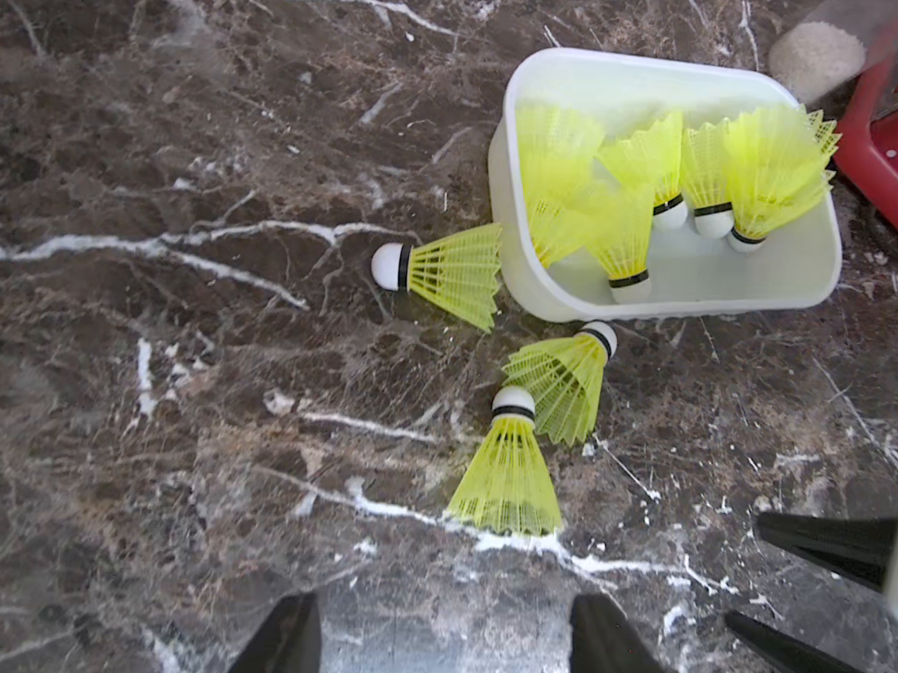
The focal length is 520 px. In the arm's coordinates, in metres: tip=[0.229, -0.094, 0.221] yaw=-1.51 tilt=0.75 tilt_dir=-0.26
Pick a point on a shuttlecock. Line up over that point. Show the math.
Shuttlecock: at (451, 269)
Where the gripper would land: (338, 509)
Error right in the image ≈ 0.056 m
Error up in the image ≈ 0.126 m
Image right, in the arm's axes = (cos(yaw), sin(yaw)) = (cos(-1.51), sin(-1.51)) = (0.061, -0.998)
Image up, in the arm's axes = (-sin(yaw), cos(yaw)) = (0.998, 0.061)
Move = error right × image right + error up × image up = 0.056 × (0.061, -0.998) + 0.126 × (0.998, 0.061) = (0.129, -0.048) m
Goal = tip + move = (0.229, -0.094) + (0.129, -0.048) = (0.358, -0.142) m
Length of the move = √(0.129² + (-0.048)²) = 0.138 m
Lined up already (within 0.02 m)? 0.138 ≥ 0.02, so no
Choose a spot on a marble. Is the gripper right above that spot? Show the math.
Marble: at (91, 105)
Where the gripper would land: (338, 509)
Error right in the image ≈ -0.151 m
Error up in the image ≈ 0.217 m
Image right, in the arm's axes = (cos(yaw), sin(yaw)) = (cos(-1.51), sin(-1.51)) = (0.061, -0.998)
Image up, in the arm's axes = (-sin(yaw), cos(yaw)) = (0.998, 0.061)
Move = error right × image right + error up × image up = -0.151 × (0.061, -0.998) + 0.217 × (0.998, 0.061) = (0.207, 0.164) m
Goal = tip + move = (0.229, -0.094) + (0.207, 0.164) = (0.436, 0.070) m
Length of the move = √(0.207² + 0.164²) = 0.264 m
Lined up (within 0.02 m)? 0.264 ≥ 0.02, so no
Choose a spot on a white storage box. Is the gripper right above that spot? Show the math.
White storage box: at (703, 278)
Where the gripper would land: (338, 509)
Error right in the image ≈ 0.272 m
Error up in the image ≈ 0.151 m
Image right, in the arm's axes = (cos(yaw), sin(yaw)) = (cos(-1.51), sin(-1.51)) = (0.061, -0.998)
Image up, in the arm's axes = (-sin(yaw), cos(yaw)) = (0.998, 0.061)
Move = error right × image right + error up × image up = 0.272 × (0.061, -0.998) + 0.151 × (0.998, 0.061) = (0.167, -0.262) m
Goal = tip + move = (0.229, -0.094) + (0.167, -0.262) = (0.396, -0.356) m
Length of the move = √(0.167² + (-0.262)²) = 0.311 m
Lined up (within 0.02 m)? 0.311 ≥ 0.02, so no
